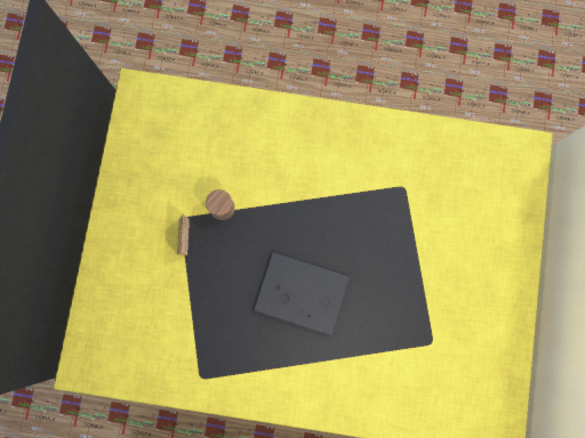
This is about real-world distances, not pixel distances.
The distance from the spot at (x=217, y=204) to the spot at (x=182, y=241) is 0.096 m.
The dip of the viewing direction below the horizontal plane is 81 deg.
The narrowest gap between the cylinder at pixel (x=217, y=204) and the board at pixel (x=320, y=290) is 0.111 m.
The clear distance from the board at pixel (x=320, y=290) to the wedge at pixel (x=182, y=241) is 0.161 m.
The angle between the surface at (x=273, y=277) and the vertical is 90 deg.
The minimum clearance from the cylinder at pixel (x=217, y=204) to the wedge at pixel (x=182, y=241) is 0.045 m.
